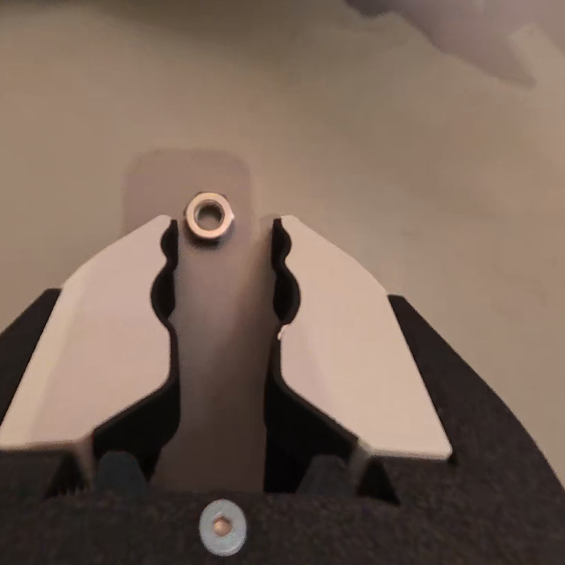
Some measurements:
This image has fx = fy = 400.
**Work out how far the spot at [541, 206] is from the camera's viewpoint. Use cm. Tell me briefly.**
The spot at [541, 206] appears at a camera distance of 16.4 cm.

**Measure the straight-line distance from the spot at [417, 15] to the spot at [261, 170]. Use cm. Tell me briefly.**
Going straight from the spot at [417, 15] to the spot at [261, 170] covers 9.4 cm.

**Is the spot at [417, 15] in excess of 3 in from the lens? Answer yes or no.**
Yes

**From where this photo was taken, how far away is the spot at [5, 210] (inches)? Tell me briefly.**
The camera sees the spot at [5, 210] at a depth of 5.3 in.

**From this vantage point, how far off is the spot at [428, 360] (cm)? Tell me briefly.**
From the viewpoint of this photo, the spot at [428, 360] is 8.4 cm away.

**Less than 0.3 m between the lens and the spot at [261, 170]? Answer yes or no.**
Yes

